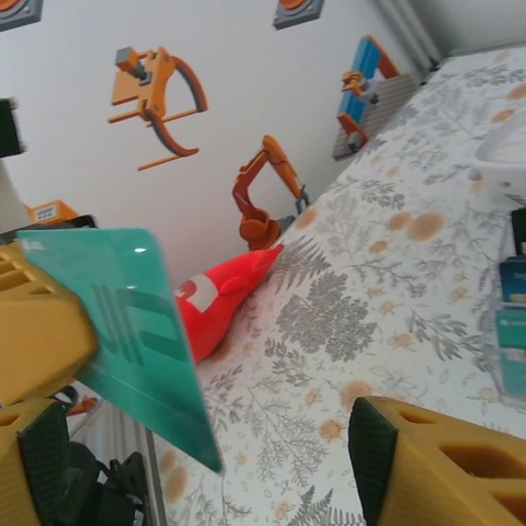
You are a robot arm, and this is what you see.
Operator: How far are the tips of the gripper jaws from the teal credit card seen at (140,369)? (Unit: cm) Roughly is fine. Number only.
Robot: 2
